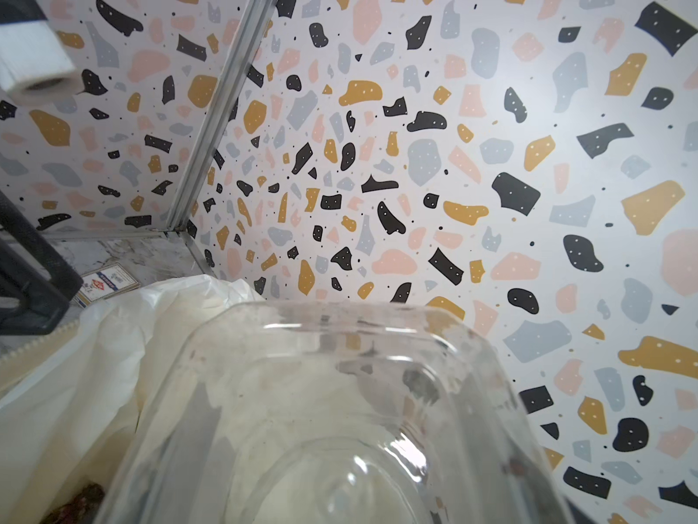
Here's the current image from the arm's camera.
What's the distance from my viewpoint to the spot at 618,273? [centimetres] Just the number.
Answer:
34.5
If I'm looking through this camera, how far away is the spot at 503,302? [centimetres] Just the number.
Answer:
40.4
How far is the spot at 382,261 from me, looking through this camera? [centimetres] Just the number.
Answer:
48.4
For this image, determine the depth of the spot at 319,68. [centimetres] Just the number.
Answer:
50.1
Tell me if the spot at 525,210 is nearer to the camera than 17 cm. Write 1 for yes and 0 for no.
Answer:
0
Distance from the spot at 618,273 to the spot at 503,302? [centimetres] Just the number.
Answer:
12.1
